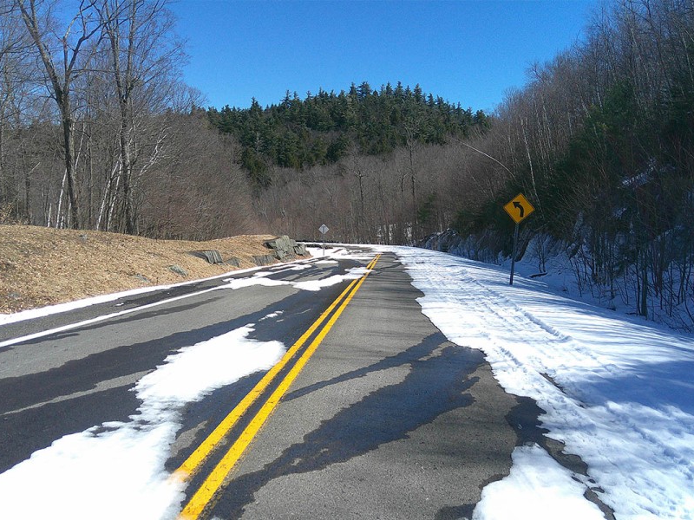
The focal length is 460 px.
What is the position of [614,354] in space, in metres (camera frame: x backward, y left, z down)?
(-6.15, -3.59, 1.27)

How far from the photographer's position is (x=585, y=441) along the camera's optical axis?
3733 millimetres

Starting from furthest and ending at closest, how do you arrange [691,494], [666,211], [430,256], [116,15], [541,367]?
[430,256]
[116,15]
[666,211]
[541,367]
[691,494]

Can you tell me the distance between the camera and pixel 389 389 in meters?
4.93

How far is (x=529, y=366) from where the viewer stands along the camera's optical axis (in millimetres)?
5804

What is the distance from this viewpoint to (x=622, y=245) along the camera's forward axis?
14.0 m

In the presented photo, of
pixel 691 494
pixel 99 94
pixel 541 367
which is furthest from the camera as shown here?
pixel 99 94

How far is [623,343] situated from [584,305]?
207 inches

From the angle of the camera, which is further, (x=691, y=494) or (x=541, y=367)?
(x=541, y=367)

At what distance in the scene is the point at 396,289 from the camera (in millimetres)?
13644

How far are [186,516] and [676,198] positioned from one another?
11939mm

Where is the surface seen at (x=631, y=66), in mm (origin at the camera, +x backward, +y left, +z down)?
(-18495, -11503, -7821)

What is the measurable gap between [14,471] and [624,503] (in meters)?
3.99

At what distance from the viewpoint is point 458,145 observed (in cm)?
6073

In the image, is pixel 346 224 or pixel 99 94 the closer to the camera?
pixel 99 94

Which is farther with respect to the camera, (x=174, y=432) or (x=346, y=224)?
(x=346, y=224)

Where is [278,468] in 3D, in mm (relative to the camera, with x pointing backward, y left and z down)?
(-3249, 473, 1454)

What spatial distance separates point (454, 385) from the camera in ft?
16.8

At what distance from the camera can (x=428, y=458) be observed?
11.3 ft

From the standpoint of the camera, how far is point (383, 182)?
3000 inches

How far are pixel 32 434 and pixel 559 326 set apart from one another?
298 inches

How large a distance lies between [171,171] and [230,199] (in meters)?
12.4

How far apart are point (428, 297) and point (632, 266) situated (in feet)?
22.6
